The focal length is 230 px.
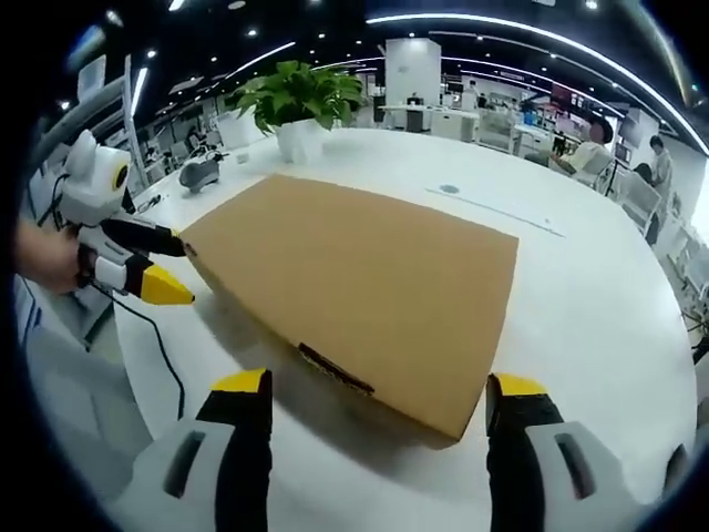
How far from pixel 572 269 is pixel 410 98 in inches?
211.55

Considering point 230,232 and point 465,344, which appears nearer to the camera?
point 465,344

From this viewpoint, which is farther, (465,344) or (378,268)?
(378,268)

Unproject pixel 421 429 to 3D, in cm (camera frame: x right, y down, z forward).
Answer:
(1.9, 6.3, 7.5)

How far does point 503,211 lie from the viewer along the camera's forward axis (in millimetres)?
375

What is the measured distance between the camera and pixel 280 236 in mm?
157

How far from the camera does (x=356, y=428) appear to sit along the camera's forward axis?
0.478 feet

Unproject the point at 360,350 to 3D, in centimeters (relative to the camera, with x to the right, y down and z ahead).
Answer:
(-0.5, 3.3, 9.2)

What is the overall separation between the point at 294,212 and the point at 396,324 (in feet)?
0.430

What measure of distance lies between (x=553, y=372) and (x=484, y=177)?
484 mm

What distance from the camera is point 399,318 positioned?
0.341 feet

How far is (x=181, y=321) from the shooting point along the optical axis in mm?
210

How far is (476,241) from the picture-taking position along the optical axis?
0.144 meters

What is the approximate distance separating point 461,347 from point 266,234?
5.84 inches

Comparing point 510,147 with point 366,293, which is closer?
point 366,293

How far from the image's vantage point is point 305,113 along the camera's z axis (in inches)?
20.03

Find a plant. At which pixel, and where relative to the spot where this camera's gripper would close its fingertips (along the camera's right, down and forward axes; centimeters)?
(296, 102), offset (-20.7, -48.6, 33.4)

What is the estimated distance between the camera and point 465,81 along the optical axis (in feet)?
13.373
